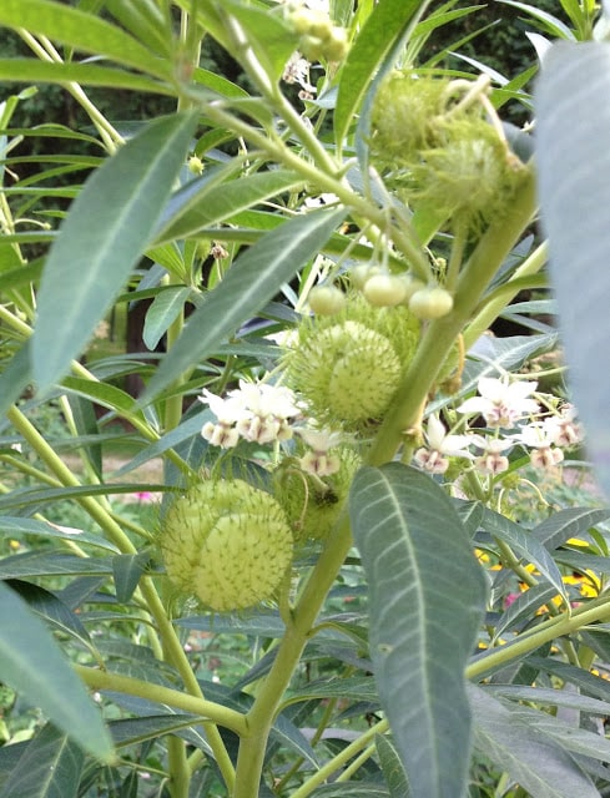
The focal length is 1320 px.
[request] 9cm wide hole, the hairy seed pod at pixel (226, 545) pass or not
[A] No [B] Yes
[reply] B
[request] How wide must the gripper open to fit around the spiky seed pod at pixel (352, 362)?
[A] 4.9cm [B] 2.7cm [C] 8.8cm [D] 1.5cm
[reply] A
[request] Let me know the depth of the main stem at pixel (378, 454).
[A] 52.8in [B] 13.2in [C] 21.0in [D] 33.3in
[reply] C
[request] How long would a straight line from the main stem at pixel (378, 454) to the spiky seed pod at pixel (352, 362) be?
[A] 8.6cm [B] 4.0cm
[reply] B
